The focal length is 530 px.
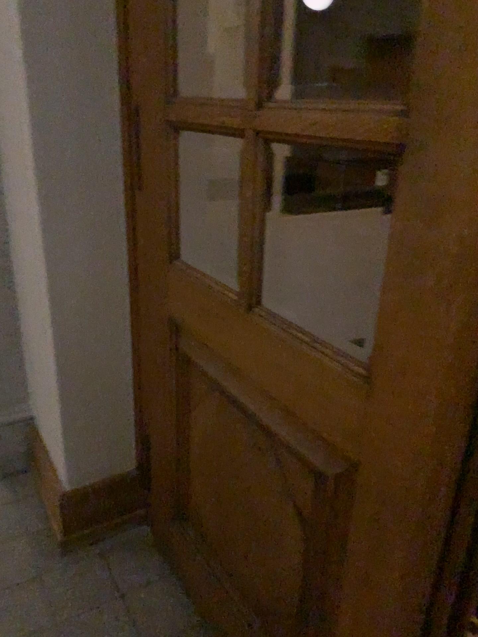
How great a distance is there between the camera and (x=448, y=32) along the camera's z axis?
58 centimetres

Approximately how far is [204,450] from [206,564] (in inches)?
14.3

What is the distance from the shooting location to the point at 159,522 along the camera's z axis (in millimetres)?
1758

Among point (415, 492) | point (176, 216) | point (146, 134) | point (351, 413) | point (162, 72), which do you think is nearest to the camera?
point (415, 492)

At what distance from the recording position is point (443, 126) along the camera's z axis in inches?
23.9

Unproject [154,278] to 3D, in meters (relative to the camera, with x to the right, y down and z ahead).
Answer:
(-0.23, -0.09, 1.47)

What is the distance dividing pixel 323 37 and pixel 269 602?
228cm

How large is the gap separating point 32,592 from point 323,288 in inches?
73.3

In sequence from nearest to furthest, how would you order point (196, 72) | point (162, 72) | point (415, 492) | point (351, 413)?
point (415, 492)
point (351, 413)
point (162, 72)
point (196, 72)

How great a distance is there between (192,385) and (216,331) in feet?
0.83

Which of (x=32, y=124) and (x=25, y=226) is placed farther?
(x=25, y=226)

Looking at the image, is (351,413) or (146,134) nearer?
(351,413)

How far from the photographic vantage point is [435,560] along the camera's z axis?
0.74m

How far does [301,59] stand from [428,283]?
2042 mm

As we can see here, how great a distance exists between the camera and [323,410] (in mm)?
895

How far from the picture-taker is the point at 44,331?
5.51 ft

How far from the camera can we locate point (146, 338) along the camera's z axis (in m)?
1.60

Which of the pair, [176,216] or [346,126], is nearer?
[346,126]

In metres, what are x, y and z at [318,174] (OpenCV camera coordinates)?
(0.39, -0.67, 2.56)

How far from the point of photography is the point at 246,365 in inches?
43.1

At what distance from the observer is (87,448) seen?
69.1 inches

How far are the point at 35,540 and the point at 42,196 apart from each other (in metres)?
1.20

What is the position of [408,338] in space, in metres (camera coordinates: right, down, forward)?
(0.23, 0.04, 0.70)
